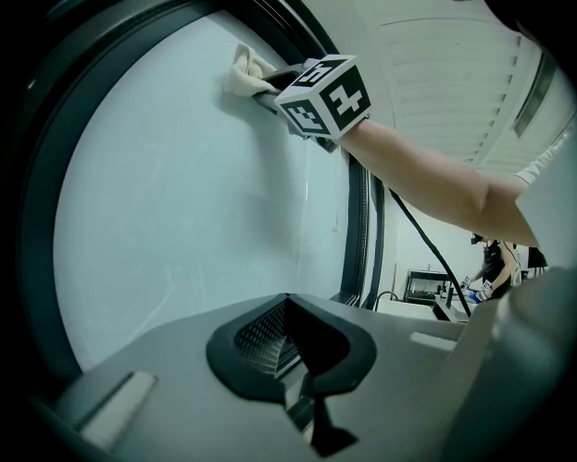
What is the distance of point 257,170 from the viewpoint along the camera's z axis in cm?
23.4

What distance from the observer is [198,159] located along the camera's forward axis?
0.155 metres

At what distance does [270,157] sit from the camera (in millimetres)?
255

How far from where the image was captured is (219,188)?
18.1 cm

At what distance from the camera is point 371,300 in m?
1.950

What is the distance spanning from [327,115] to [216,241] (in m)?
0.204

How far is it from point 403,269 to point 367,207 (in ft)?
9.786

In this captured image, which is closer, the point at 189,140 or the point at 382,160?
the point at 189,140

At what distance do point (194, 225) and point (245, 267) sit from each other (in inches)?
4.15

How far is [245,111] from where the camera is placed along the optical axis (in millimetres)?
201

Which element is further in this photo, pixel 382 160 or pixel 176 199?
pixel 382 160

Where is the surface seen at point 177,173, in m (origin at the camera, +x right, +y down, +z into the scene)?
(-0.136, -0.070, 0.136)

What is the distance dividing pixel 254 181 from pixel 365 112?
0.625 ft

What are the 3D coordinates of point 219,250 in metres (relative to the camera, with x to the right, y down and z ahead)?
(-0.099, 0.028, 0.186)

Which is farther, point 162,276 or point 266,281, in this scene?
point 266,281

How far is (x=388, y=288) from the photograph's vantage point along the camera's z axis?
245.9cm

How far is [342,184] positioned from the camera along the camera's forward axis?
1.917ft
